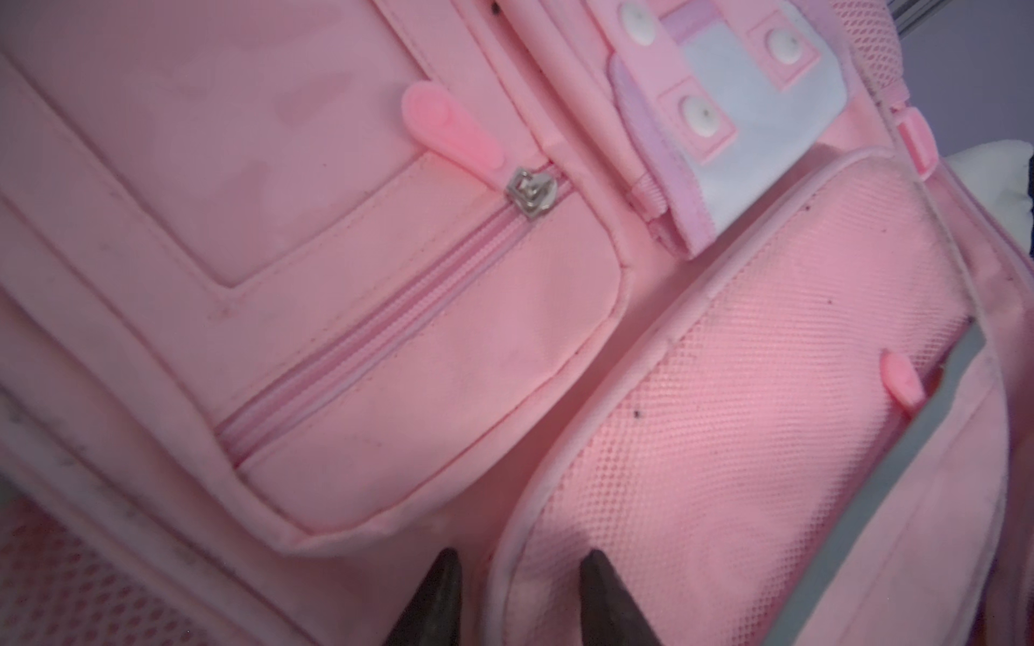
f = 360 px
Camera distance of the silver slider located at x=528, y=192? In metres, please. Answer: 0.102 m
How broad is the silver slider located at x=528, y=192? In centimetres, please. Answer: 1.4 cm
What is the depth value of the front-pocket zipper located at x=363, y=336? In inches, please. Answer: 3.4 in
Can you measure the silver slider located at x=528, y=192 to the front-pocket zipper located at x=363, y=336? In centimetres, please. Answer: 5.7 cm
